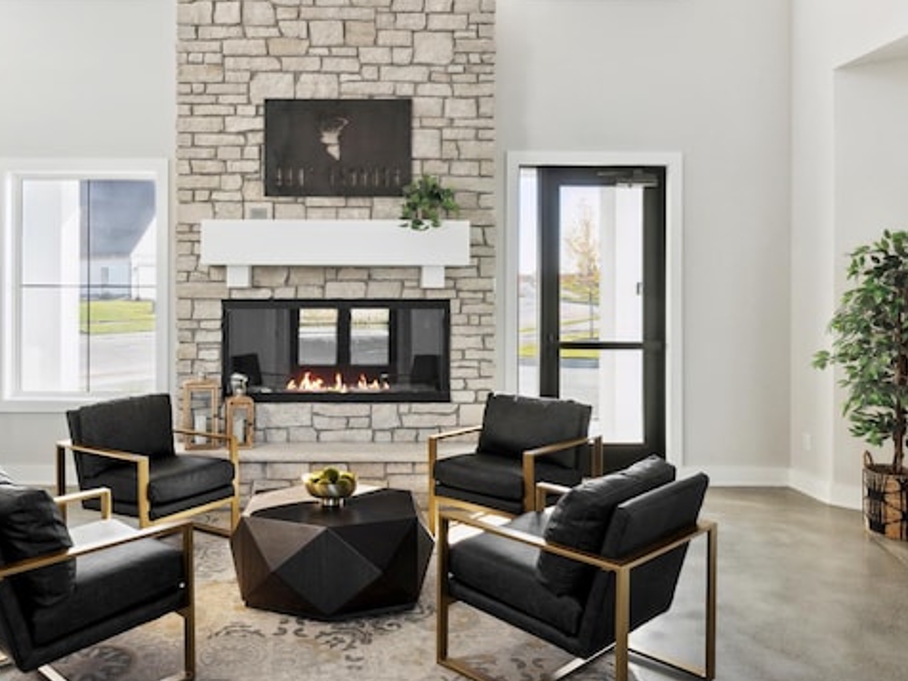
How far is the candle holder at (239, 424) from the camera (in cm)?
568.0
